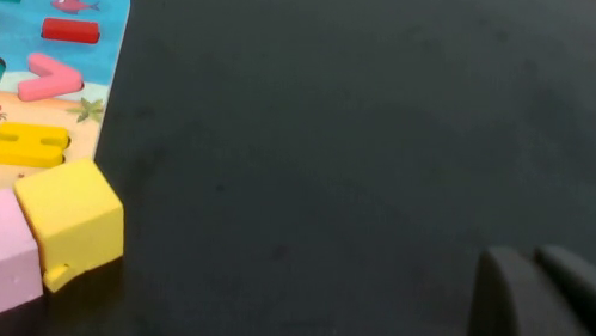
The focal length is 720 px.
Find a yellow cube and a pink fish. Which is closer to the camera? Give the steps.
Yellow cube: at (69, 203), depth ≈ 28.8 cm
Pink fish: at (69, 4), depth ≈ 43.7 cm
Compare the depths: 28.8 < 43.7
Answer: yellow cube
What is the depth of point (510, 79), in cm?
44.2
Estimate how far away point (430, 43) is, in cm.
45.8
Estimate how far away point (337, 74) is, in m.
0.423
